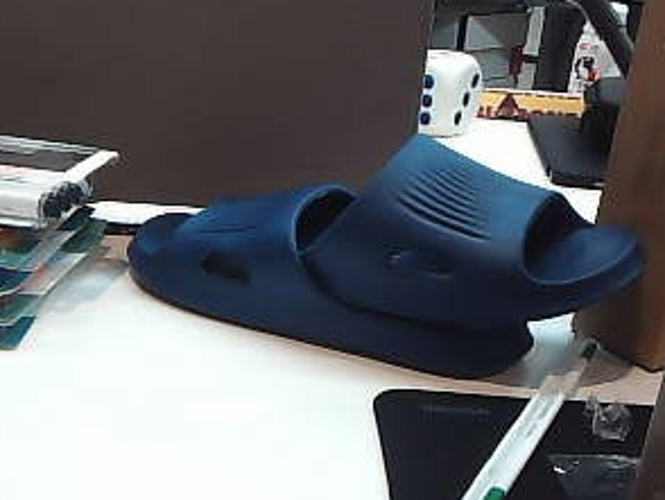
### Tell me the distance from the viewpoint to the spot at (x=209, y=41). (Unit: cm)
74.3

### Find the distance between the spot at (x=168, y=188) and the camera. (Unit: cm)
77.7

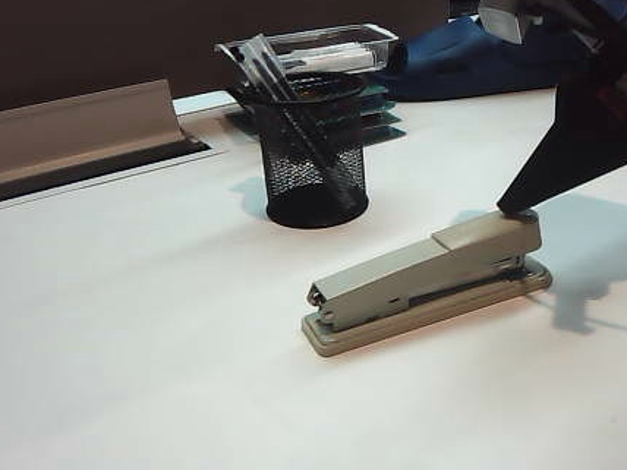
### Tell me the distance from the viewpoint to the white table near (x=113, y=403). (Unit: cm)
35.5

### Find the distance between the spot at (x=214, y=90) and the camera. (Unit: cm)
81.1

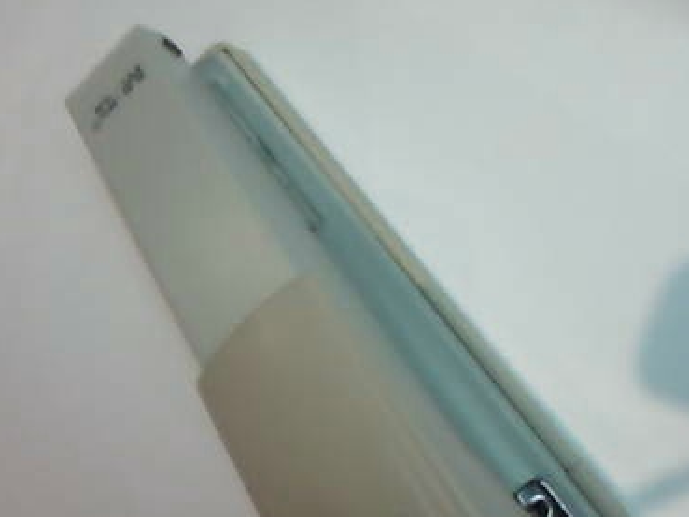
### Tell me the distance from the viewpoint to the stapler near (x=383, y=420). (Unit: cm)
11.2

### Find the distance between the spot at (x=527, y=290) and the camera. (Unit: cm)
15.3

